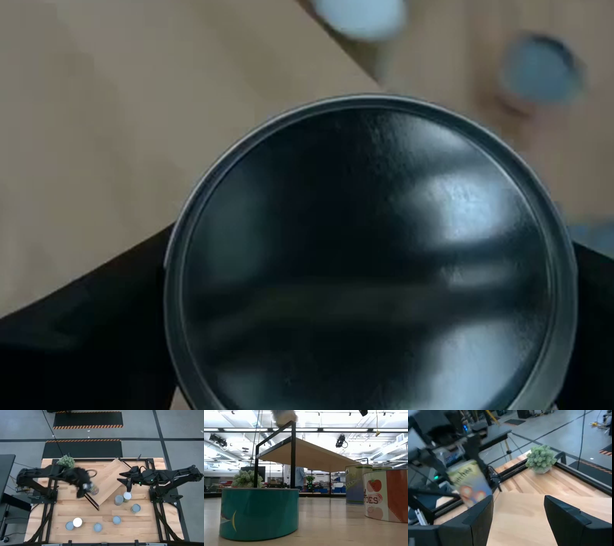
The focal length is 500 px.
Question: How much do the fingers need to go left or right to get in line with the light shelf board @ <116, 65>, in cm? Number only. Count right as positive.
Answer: -12.6

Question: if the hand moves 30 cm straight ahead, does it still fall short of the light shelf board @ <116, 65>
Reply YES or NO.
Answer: NO

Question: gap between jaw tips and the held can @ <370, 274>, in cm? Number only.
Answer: 2.6

